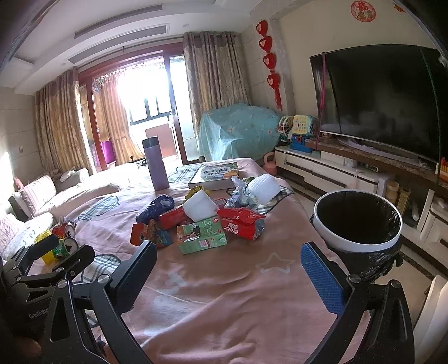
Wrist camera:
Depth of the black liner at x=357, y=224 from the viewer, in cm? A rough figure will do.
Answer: 34
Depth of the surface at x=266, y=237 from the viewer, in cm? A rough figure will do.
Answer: 30
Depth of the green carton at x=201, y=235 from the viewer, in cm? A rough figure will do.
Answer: 29
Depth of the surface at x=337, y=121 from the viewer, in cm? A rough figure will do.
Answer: 111
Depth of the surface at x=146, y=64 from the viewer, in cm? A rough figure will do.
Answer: 228
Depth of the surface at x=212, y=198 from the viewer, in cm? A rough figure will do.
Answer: 47
